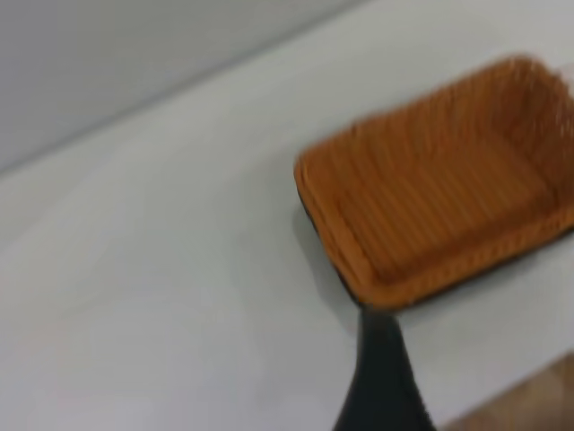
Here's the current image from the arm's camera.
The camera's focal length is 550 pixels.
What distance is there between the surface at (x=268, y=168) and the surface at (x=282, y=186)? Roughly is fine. 4cm.
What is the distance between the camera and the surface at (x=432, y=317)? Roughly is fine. 65cm.
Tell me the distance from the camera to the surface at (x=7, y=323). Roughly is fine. 69cm.
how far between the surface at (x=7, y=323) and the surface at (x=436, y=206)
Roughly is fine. 55cm.
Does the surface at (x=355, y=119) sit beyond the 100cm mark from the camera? No.
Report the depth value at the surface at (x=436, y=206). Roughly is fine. 69cm.
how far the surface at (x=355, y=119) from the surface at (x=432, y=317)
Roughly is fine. 30cm.
